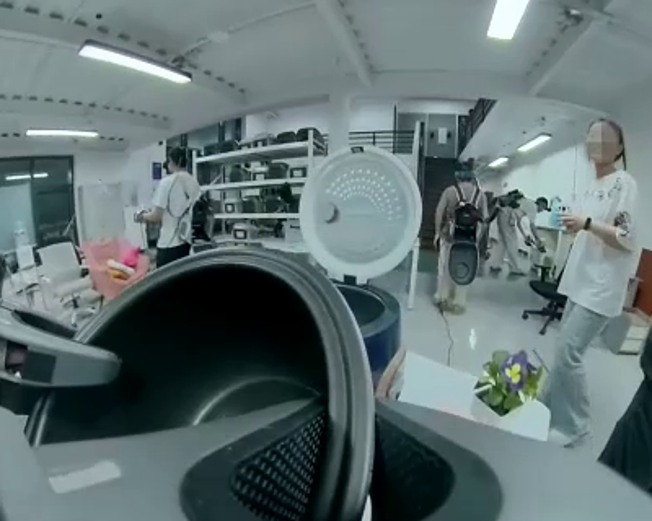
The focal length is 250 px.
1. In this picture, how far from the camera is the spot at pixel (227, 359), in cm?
roughly 17.1 centimetres
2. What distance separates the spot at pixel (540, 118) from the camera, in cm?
roughly 277.0 centimetres
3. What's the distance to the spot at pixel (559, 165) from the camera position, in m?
roughly 2.869 metres
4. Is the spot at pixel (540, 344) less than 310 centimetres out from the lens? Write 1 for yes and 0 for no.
1
